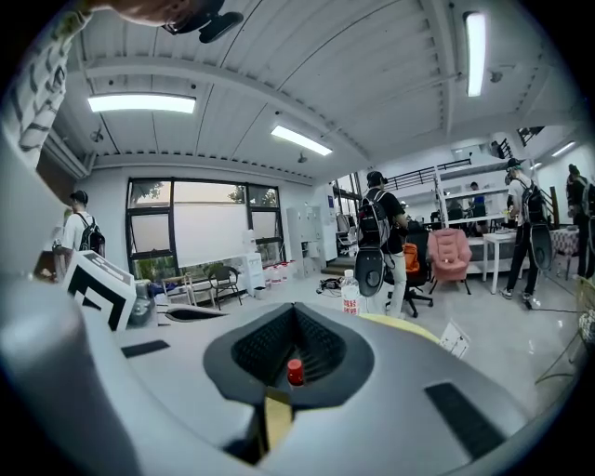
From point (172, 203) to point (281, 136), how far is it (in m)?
2.464

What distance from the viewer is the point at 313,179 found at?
14.559 feet

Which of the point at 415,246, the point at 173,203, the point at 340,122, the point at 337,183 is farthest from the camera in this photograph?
the point at 337,183

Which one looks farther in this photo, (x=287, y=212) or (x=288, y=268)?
(x=287, y=212)

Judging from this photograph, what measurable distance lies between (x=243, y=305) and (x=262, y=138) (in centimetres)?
300.1

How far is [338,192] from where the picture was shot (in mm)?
5649

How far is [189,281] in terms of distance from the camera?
1955 mm

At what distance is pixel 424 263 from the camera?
151.7cm

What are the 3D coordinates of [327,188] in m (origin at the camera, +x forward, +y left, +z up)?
(5.123, -1.173, 1.805)

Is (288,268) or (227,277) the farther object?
(288,268)

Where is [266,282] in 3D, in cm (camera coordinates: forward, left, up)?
(288.1, 65.3, -99.8)

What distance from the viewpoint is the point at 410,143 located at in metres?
2.281

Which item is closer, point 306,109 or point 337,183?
point 306,109

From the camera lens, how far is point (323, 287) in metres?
2.632

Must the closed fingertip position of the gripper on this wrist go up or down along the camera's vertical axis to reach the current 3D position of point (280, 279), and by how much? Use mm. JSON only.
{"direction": "down", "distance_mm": 885}

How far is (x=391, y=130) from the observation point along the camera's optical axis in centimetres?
206.3

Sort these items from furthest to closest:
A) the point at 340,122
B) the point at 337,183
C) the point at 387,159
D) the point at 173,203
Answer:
the point at 337,183, the point at 387,159, the point at 173,203, the point at 340,122

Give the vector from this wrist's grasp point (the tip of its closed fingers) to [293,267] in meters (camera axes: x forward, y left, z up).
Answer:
(3.151, 0.078, -0.696)

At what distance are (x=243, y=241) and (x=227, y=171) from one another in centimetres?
165.2

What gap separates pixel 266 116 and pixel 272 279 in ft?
9.706

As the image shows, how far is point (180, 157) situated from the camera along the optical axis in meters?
2.069

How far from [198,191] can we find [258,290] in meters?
2.446

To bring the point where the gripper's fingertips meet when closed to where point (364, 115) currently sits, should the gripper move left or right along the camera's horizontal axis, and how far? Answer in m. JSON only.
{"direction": "right", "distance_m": 1.129}

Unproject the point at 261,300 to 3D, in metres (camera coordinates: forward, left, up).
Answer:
(2.383, 0.641, -1.190)

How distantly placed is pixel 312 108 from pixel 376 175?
1415 millimetres

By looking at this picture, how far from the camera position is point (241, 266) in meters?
3.087

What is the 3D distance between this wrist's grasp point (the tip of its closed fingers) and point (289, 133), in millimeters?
2199
